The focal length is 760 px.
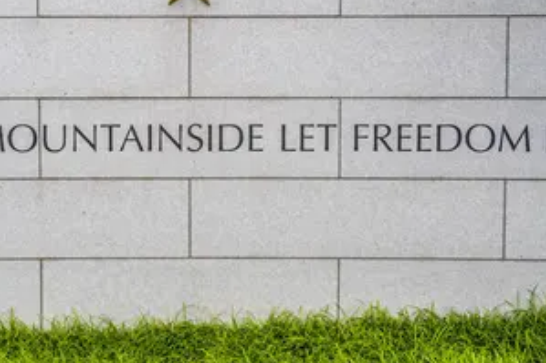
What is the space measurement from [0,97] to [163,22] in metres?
1.15

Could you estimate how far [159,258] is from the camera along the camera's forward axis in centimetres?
496

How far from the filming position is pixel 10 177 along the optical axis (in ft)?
15.6

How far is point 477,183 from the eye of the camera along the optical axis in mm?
5056

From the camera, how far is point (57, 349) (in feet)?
15.4

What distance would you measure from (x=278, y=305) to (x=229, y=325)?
0.35m

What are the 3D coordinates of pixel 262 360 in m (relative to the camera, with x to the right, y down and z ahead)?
(-0.08, 1.06, 4.62)

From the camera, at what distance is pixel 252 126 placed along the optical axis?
4.89 metres

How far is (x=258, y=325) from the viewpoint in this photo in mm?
4964

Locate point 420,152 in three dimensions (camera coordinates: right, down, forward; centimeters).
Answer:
(94, -20, 501)

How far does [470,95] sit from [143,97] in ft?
6.86

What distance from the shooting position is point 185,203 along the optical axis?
16.2ft

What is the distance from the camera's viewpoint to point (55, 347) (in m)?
4.72

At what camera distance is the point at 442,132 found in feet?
16.4

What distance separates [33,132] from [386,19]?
2.37 meters

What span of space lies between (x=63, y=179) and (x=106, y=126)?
45cm

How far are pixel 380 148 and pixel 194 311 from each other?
161 cm

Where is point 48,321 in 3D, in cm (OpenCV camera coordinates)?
(-148, 92, 493)
